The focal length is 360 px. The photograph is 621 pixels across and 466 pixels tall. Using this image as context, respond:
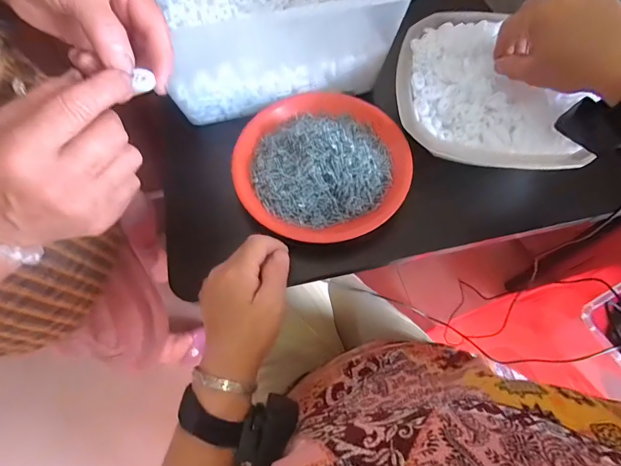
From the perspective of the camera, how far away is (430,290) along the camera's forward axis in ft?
3.527

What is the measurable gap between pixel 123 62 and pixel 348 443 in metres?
0.289

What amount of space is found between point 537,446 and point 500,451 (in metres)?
0.019

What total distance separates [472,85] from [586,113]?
0.362ft

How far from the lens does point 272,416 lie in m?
0.305

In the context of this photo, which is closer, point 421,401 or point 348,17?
point 421,401

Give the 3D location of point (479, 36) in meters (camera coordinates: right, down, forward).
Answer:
(0.189, -0.219, 0.407)

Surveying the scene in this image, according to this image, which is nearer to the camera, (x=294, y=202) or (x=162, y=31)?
(x=162, y=31)

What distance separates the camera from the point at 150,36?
0.245m

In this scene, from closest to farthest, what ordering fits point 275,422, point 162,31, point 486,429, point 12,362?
point 486,429 < point 162,31 < point 275,422 < point 12,362

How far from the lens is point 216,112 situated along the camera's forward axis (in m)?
0.449

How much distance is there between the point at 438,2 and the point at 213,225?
0.507m

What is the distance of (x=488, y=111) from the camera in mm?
378

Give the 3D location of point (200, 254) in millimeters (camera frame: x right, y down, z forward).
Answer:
(-157, 30, 520)

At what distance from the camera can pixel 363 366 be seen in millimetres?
380

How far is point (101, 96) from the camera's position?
0.723ft

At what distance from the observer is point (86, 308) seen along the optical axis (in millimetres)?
450

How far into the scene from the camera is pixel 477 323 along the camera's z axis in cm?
83.7

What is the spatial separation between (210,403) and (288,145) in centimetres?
26.7

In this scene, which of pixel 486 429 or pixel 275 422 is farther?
pixel 275 422

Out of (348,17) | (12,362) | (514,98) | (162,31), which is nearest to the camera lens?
(162,31)

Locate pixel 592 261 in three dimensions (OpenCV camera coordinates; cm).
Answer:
(68.3, 6.9, 88.2)

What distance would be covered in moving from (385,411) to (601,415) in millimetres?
131
